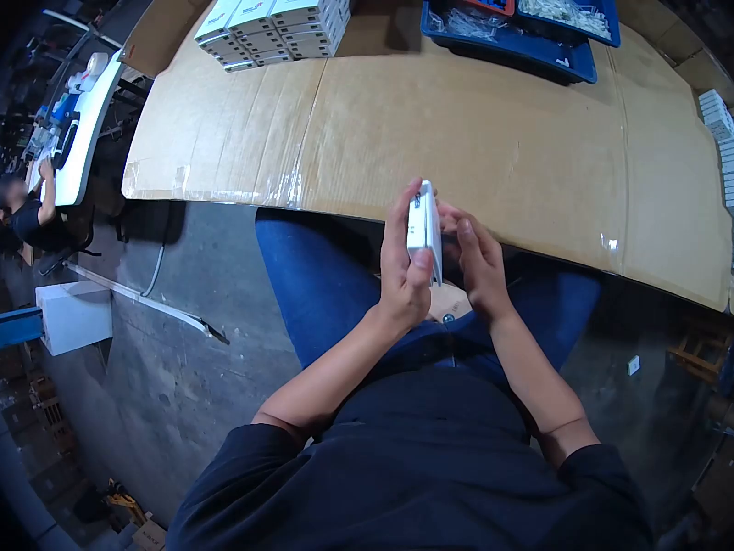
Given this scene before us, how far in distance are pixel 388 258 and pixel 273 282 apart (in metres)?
0.325

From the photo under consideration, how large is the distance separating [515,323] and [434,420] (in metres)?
0.163

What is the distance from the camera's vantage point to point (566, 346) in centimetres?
43.0

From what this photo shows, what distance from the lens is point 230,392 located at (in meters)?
1.353

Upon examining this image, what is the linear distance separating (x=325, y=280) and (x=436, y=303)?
0.777 ft

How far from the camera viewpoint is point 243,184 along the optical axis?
1.542ft

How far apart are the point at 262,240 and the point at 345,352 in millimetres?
335

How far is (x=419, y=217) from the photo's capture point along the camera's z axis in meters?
0.266

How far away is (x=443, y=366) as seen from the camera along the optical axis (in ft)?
1.275

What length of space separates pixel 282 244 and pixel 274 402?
0.292 m

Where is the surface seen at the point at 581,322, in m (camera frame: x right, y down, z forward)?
(0.418, 0.089, 0.431)

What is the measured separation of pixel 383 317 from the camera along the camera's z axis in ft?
1.091

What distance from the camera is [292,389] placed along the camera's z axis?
0.359m

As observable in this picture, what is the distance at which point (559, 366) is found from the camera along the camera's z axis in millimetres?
433

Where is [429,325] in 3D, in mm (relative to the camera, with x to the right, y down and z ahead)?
(113, 90, 494)

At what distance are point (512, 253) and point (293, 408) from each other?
61.2 cm

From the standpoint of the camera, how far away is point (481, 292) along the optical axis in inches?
12.73

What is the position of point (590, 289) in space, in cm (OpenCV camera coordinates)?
(42.7, 2.3, 41.8)
